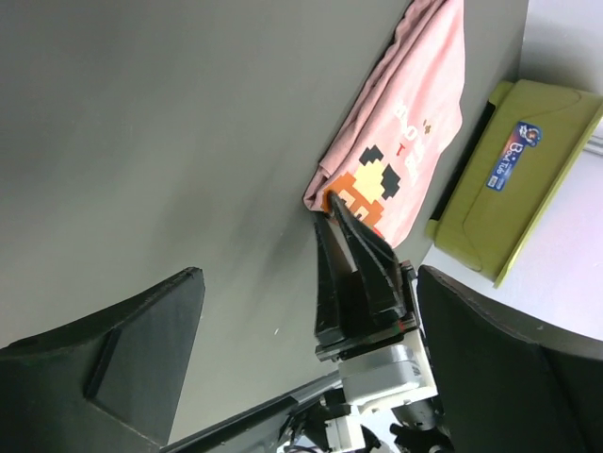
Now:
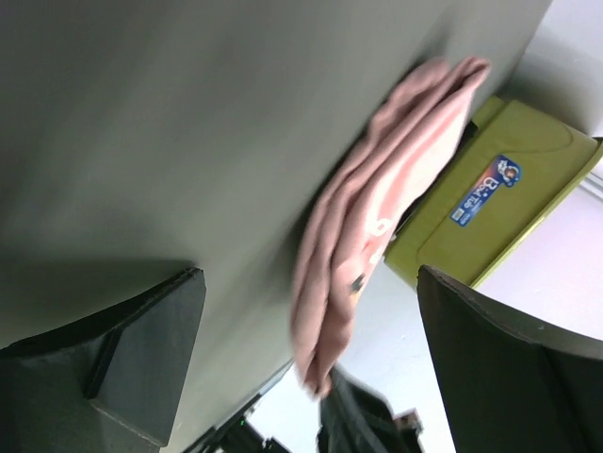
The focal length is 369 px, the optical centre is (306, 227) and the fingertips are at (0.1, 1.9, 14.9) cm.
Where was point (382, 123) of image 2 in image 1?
[402, 30]
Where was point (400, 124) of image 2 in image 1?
[414, 30]
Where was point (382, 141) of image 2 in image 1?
[404, 41]
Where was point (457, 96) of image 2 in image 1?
[448, 6]
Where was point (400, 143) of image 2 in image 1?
[416, 42]
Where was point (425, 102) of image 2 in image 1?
[427, 14]
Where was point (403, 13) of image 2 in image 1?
out of view
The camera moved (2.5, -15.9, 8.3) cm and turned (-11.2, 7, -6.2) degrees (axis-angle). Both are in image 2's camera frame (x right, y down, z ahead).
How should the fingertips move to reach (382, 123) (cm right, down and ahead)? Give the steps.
In image 1: (402, 30)
Lens distortion: small
Corrected for the turn = (402, 30) rotated by (11.2, -7, 6.2) degrees = (391, -56)
Parallax in y = -56 - 123 = -179 px
Pixels from centre = -56 - 227 = -283 px
Depth = (focal length * move down - pixels from centre * move ahead) / parallax = (369 * (-15.9) - (-283) * 8.3) / (-179) = (-5867.1 - (-2348.9)) / (-179) = -3518.2 / (-179) = 19.7 cm
Right of the camera = (x - centre x) * depth / focal length = (382 - 306) * 19.7 / 369 = 4.1 cm
Down from the camera = (y - centre y) * depth / focal length = (123 - 227) * 19.7 / 369 = -5.6 cm
From the fingertips = (right, down, depth) - fingertips = (4.1, -5.6, 19.7) - (0.1, 1.9, 14.9) = (4.0, -7.5, 4.8) cm
Between the fingers? no
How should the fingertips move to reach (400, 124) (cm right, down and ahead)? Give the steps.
In image 1: (414, 30)
Lens distortion: small
Corrected for the turn = (414, 30) rotated by (11.2, -7, 6.2) degrees = (404, -53)
Parallax in y = -53 - 124 = -177 px
Pixels from centre = -53 - 227 = -280 px
Depth = (focal length * move down - pixels from centre * move ahead) / parallax = (369 * (-15.9) - (-280) * 8.3) / (-177) = (-5867.1 - (-2324)) / (-177) = -3543.1 / (-177) = 20.0 cm
Right of the camera = (x - centre x) * depth / focal length = (400 - 306) * 20.0 / 369 = 5.1 cm
Down from the camera = (y - centre y) * depth / focal length = (124 - 227) * 20.0 / 369 = -5.6 cm
From the fingertips = (right, down, depth) - fingertips = (5.1, -5.6, 20.0) - (0.1, 1.9, 14.9) = (5.0, -7.5, 5.1) cm
Between the fingers? no
